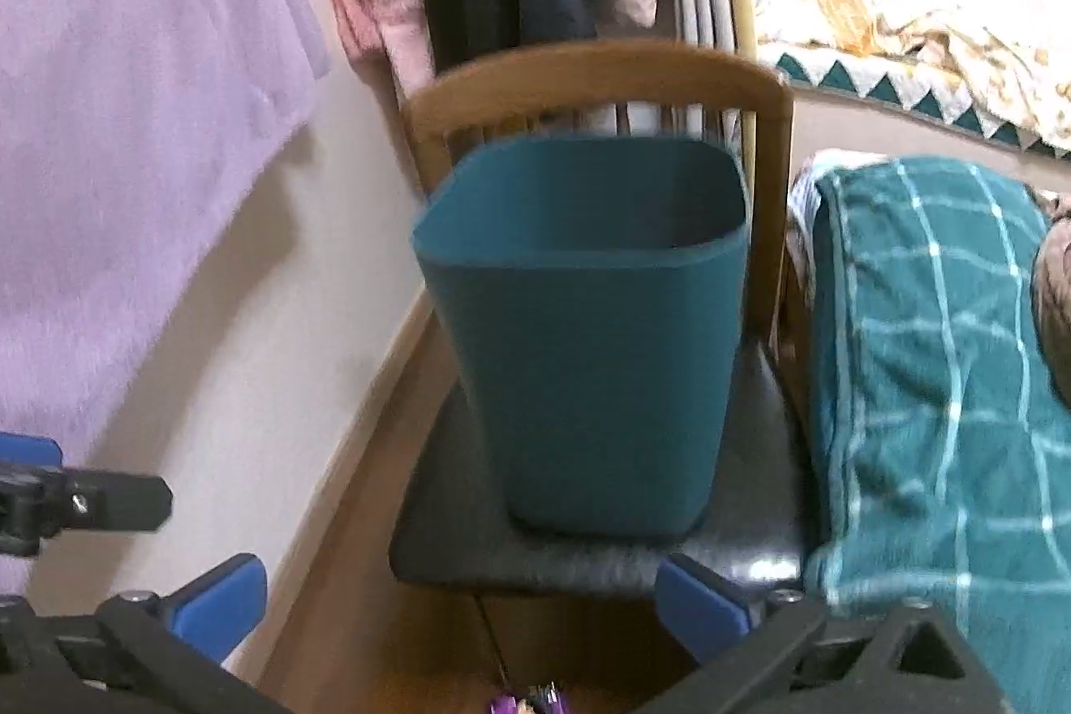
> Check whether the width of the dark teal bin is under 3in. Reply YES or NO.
NO
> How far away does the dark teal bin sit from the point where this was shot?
about 12.1in
